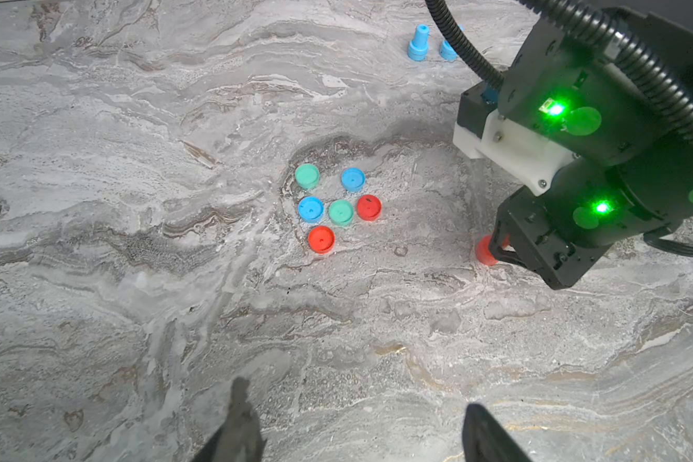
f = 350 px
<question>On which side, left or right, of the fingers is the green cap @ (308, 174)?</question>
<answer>left</answer>
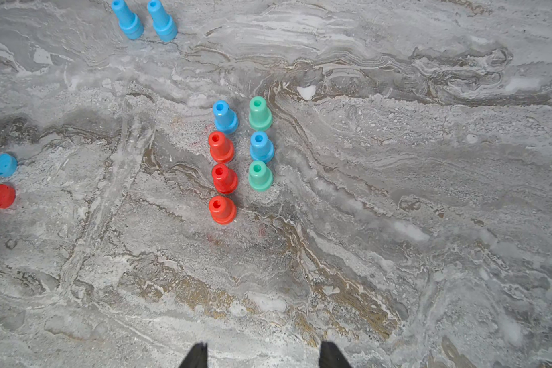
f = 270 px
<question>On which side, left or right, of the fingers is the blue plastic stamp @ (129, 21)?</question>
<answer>left</answer>
